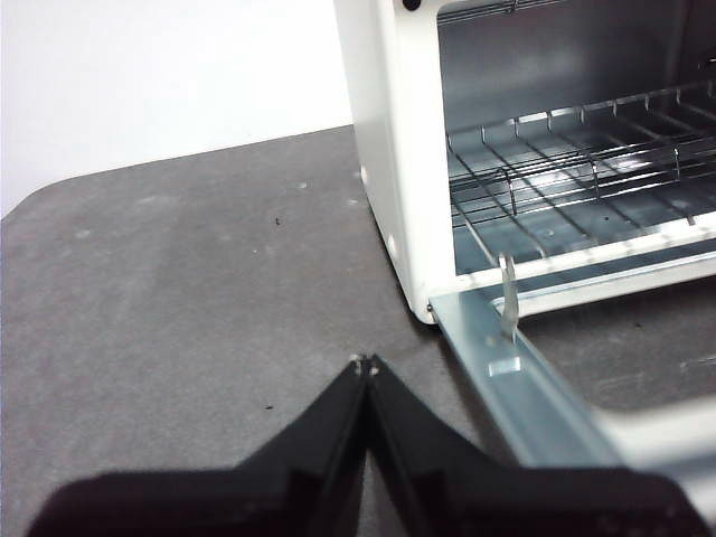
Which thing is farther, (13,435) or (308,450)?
(13,435)

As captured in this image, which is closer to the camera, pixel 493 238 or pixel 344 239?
pixel 493 238

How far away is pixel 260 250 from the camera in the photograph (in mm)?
441

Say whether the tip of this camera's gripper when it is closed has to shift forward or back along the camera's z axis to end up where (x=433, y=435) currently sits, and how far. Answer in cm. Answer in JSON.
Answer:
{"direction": "back", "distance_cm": 3.5}

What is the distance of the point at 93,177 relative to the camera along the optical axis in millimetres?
684

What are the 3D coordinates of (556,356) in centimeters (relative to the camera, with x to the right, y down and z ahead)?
(10.7, 4.9, 28.6)

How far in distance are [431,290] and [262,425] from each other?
11.8 cm

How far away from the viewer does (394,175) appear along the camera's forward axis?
25.3cm

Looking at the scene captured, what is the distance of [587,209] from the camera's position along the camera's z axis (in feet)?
1.307

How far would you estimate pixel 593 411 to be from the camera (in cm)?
24.9

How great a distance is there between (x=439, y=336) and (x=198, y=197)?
0.364 metres

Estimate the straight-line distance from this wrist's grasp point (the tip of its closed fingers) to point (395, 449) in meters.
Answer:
0.039

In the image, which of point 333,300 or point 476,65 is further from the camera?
point 476,65

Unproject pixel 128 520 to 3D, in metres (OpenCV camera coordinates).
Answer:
(-0.024, 0.026, 0.052)

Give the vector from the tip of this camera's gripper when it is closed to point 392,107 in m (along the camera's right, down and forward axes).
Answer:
(0.010, -0.102, 0.104)

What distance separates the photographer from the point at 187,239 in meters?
0.479

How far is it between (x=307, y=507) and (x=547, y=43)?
0.467m

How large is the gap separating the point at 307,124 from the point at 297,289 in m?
0.393

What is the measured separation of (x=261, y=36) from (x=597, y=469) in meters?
0.686

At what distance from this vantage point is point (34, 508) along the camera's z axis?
0.828 feet

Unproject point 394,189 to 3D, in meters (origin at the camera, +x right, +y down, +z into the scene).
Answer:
(0.014, -0.041, 0.262)

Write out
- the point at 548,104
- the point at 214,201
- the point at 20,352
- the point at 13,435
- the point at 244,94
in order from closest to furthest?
the point at 13,435
the point at 20,352
the point at 548,104
the point at 214,201
the point at 244,94

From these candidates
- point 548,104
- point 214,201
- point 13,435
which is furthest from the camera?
point 214,201

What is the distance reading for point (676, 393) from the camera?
0.833 feet

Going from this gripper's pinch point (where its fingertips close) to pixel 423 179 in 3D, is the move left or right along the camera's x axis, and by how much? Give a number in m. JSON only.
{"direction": "right", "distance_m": 0.027}

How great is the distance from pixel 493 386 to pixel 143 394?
212mm

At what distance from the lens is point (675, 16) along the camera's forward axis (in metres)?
0.435
